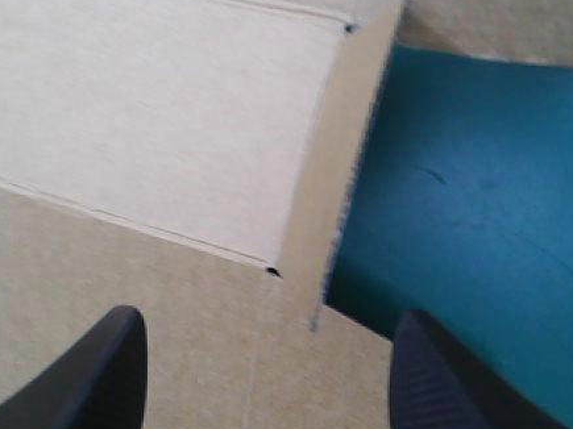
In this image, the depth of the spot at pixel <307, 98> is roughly 26.0 centimeters.
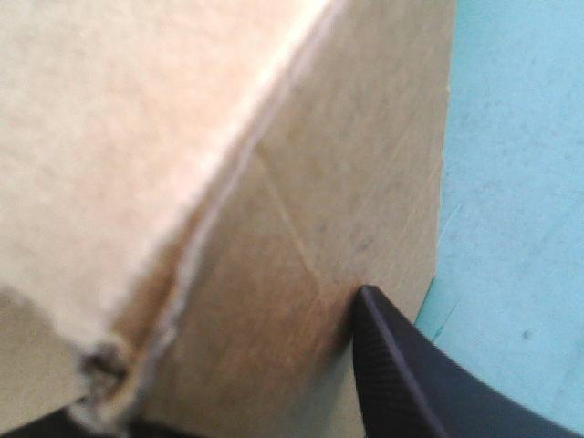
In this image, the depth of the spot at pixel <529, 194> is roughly 23.0 centimeters.
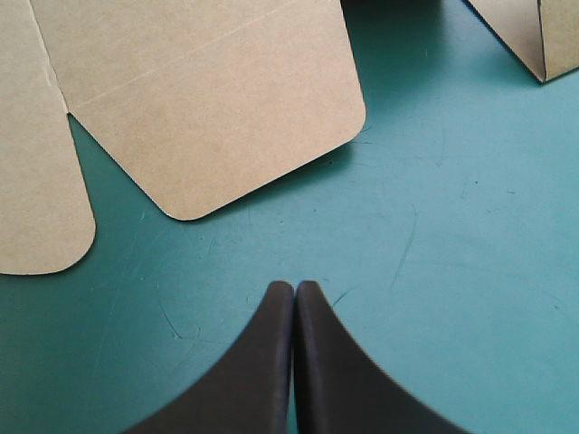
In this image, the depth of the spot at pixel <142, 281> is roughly 22.4 centimeters.
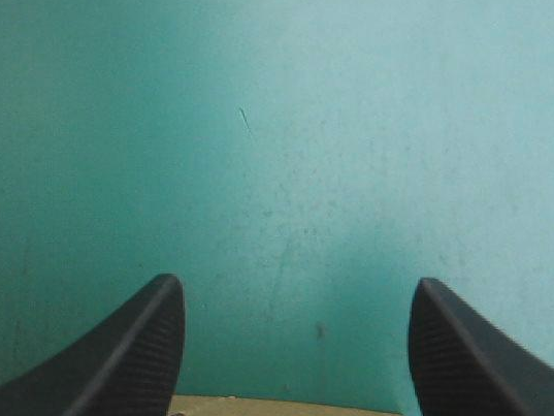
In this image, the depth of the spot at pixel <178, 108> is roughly 33.6 centimeters.
